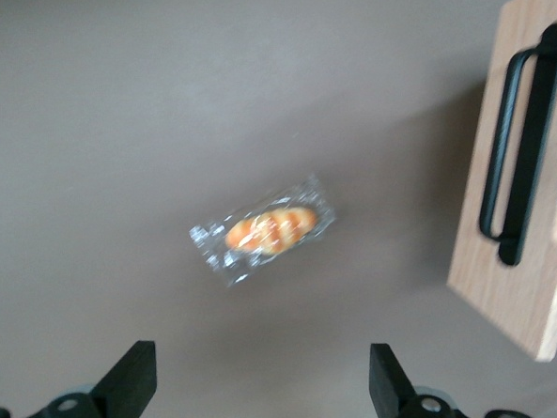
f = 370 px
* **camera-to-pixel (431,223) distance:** 57.7 cm
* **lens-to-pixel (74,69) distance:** 49.4 cm
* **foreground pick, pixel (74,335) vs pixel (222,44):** Pixel (222,44)
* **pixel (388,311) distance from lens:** 60.4 cm
